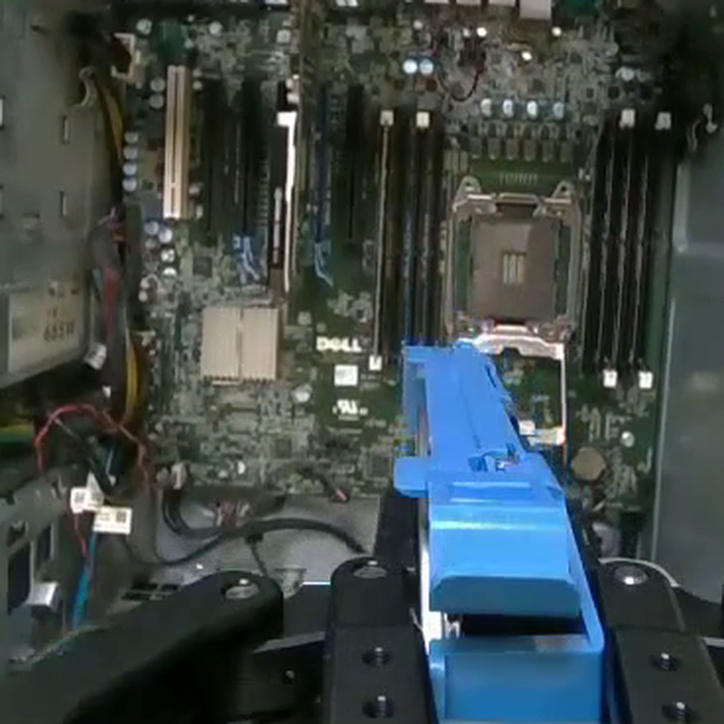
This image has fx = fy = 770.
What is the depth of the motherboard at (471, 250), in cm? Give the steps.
Physical span ≈ 30.9 cm
Edge pixels: (143, 255), (666, 248)
Span in the image = √((666 − 143)² + (255 − 248)²) = 523 px
Depth = focal length × physical span ÷ span in the image = 770 × 30.9 ÷ 523 = 45.5 cm
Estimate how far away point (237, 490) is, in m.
0.47
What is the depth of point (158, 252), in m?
0.45
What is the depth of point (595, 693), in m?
0.09
